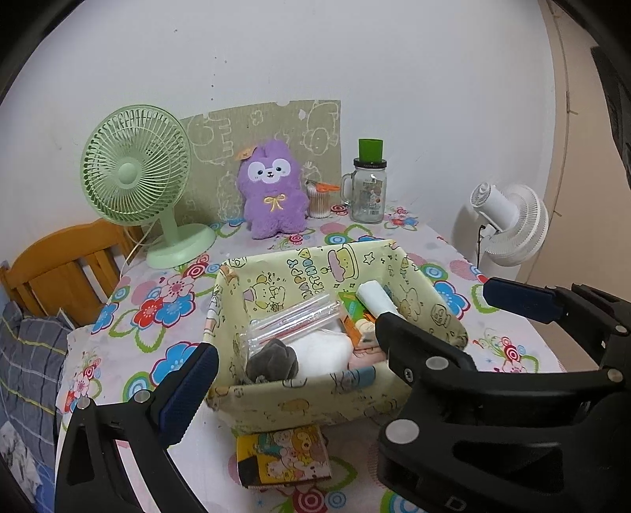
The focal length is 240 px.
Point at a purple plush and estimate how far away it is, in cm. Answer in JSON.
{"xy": [272, 193], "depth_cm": 46.2}
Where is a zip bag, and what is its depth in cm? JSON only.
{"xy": [296, 316], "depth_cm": 23.0}
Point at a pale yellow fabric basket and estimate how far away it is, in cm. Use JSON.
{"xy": [316, 399], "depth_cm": 13.9}
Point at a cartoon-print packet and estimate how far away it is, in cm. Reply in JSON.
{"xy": [282, 456], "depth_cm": 15.4}
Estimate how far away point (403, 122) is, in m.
0.536
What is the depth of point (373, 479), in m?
0.150
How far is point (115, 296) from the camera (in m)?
0.355
